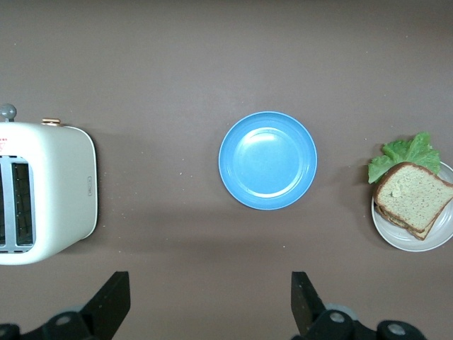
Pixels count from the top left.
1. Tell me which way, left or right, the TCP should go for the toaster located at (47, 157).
left
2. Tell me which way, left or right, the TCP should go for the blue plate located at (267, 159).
right
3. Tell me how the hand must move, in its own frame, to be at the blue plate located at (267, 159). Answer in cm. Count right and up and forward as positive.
[9.0, 5.4, 41.1]
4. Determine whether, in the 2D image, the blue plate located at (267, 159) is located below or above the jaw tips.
above
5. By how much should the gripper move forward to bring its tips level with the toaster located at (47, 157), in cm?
25.7
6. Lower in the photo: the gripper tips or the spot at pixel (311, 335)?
the spot at pixel (311, 335)
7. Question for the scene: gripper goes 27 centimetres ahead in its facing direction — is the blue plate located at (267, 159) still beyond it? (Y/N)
Y
